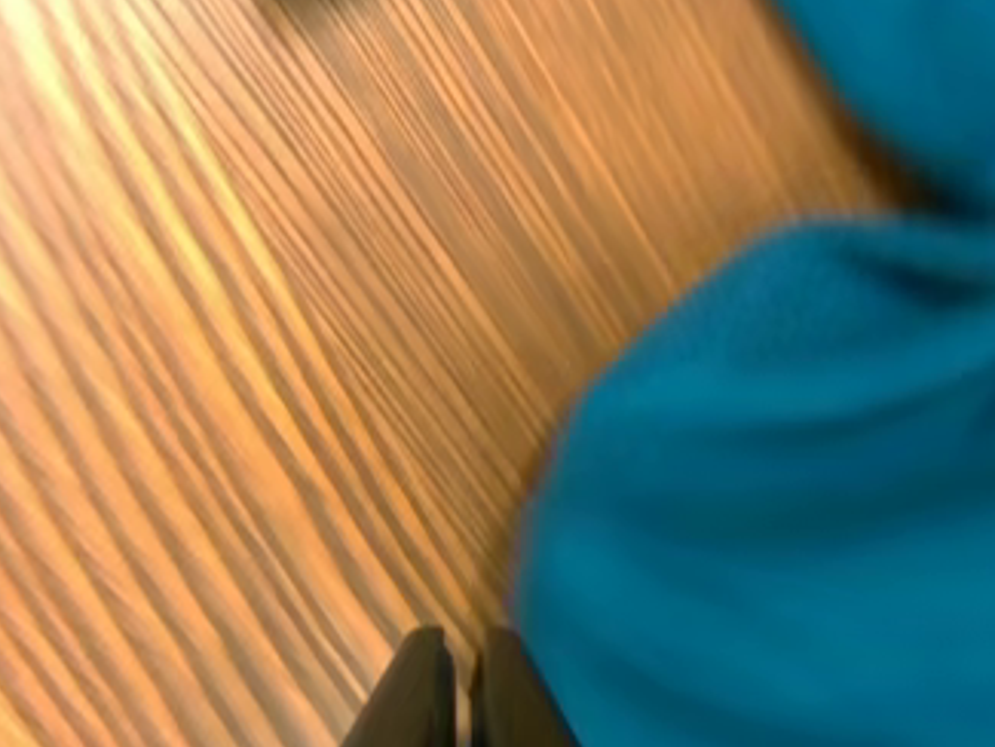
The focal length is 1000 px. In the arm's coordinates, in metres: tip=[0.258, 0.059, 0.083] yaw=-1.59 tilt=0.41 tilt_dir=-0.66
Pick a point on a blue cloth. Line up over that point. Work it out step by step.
Blue cloth: pixel (984, 595)
Where the gripper would land: (339, 437)
Gap right in the image ~ 0.147 m
Gap up in the image ~ -0.044 m
Image right, in the arm's axes = (cos(yaw), sin(yaw)) = (cos(-1.59), sin(-1.59)) = (-0.019, -1.000)
Image up, in the arm's axes = (-sin(yaw), cos(yaw)) = (1.000, -0.019)
Move = gap right * image right + gap up * image up = 0.147 * (-0.019, -1.000) + (-0.044) * (1.000, -0.019) = (-0.047, -0.146) m
Target = tip + move = (0.258, 0.059) + (-0.047, -0.146) = (0.211, -0.087) m
Distance to move = sqrt((-0.047)**2 + (-0.146)**2) = 0.153 m
Lined up before the move (within 0.02 m)? 0.153 >= 0.02, so no
